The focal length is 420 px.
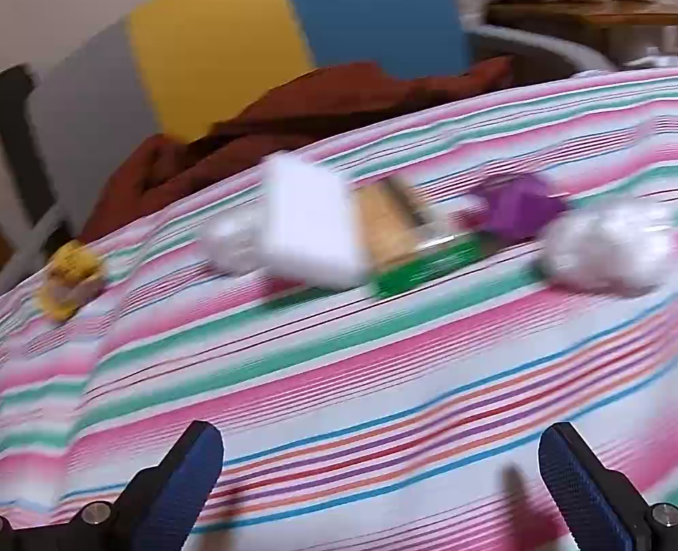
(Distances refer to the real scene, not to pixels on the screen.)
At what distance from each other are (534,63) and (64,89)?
3.584 ft

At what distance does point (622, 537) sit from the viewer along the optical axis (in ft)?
0.175

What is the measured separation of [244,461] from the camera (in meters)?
0.161

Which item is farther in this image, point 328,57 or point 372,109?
point 328,57

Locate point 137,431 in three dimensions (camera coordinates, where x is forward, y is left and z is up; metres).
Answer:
(0.194, 0.109, -0.080)

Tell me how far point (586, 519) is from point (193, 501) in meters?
0.095

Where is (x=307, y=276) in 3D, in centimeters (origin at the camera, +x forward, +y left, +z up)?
(22.1, 1.6, -0.1)

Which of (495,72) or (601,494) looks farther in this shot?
(495,72)

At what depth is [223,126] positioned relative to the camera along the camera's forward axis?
1.868 feet

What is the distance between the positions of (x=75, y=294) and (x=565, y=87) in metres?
0.532

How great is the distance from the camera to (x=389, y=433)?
0.152 metres

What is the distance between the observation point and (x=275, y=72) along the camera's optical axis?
866mm

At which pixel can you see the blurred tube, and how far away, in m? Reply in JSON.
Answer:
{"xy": [311, 226], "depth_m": 0.228}

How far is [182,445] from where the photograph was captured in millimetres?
98

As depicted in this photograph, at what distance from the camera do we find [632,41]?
70.7 cm

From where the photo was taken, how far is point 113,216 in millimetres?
570

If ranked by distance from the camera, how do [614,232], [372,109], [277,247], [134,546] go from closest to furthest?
[134,546] → [614,232] → [277,247] → [372,109]

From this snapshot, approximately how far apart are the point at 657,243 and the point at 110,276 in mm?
426
